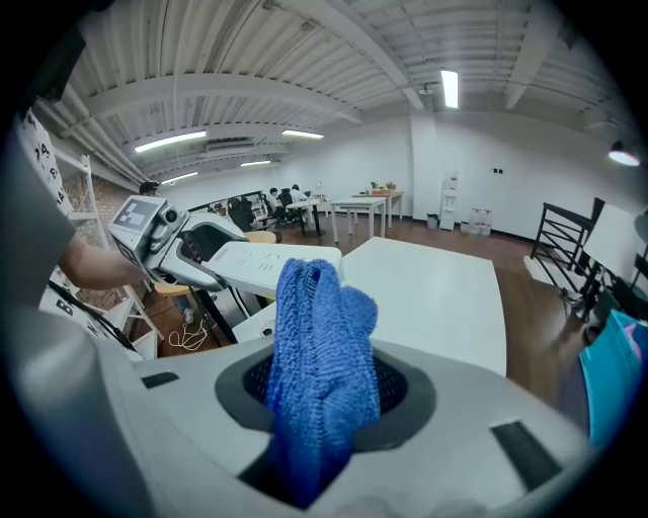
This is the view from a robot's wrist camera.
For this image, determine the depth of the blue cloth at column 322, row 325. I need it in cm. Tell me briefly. In camera coordinates, the blue cloth at column 322, row 325 has a depth of 6.7 centimetres.
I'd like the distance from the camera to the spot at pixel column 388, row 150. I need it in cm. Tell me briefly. The depth of the spot at pixel column 388, row 150 is 333.0 centimetres.
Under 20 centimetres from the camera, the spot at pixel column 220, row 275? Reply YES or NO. YES
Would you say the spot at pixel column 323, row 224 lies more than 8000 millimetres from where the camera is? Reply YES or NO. NO
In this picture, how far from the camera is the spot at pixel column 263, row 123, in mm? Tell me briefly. The distance between the lens and the spot at pixel column 263, row 123 is 3121 millimetres.
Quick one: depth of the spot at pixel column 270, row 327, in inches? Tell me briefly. Looking through the camera, the spot at pixel column 270, row 327 is about 14.8 inches away.
